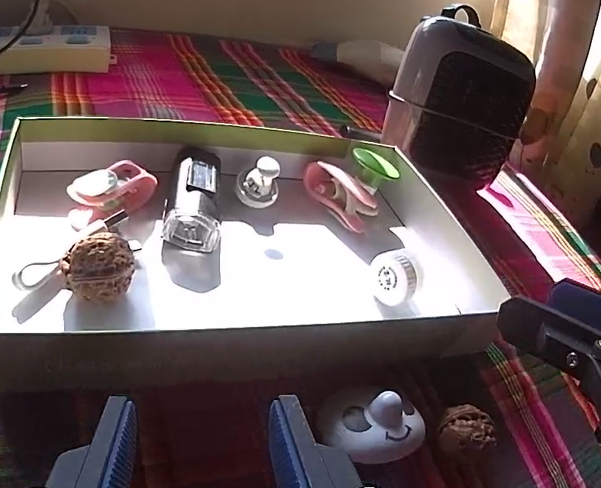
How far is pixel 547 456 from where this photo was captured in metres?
0.205

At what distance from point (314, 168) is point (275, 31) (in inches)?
14.02

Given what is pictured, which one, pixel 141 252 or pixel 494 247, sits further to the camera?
pixel 494 247

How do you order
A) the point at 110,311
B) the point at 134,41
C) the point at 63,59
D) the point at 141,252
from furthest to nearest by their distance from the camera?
the point at 134,41 → the point at 63,59 → the point at 141,252 → the point at 110,311

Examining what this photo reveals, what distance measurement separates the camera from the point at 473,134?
0.350m

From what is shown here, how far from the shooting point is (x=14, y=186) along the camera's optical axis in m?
0.207

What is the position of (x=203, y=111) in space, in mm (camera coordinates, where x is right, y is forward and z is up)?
(-73, 357, 105)

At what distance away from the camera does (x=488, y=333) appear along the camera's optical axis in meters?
0.228

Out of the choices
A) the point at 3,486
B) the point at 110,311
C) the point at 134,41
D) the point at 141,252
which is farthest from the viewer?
the point at 134,41

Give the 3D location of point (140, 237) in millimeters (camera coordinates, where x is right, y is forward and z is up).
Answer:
(-78, 221, 4)

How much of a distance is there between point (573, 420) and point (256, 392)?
0.642 feet

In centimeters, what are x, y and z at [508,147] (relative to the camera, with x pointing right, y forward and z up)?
(17.7, 36.4, 8.2)

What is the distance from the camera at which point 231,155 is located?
27.7cm

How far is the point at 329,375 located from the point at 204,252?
0.085 metres

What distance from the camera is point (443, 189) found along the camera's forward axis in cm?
38.7

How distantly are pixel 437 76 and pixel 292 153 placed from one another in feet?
0.424

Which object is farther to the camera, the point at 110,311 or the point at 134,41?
the point at 134,41

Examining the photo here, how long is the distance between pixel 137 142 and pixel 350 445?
0.630 ft

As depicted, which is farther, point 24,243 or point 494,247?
point 494,247

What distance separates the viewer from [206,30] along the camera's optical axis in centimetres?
52.7

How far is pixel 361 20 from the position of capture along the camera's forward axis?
0.596 meters

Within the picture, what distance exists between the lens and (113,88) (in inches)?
13.69

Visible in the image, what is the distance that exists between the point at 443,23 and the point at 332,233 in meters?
0.185
